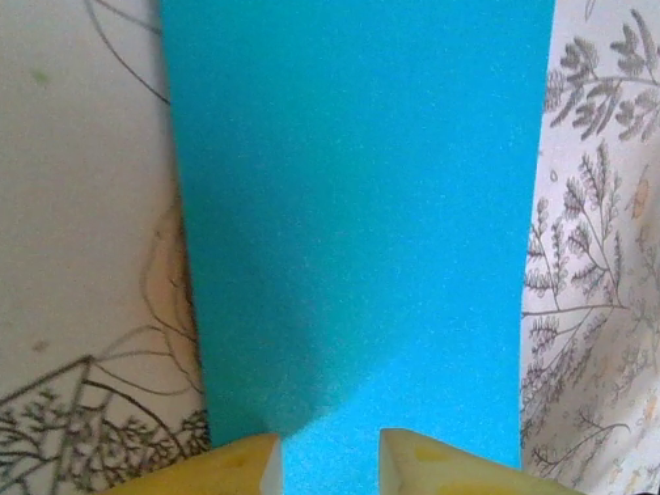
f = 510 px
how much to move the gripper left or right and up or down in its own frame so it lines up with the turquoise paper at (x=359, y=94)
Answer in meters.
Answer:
0.005 meters right, 0.061 meters up
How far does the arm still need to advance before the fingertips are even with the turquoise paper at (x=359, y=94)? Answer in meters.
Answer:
0.021 meters
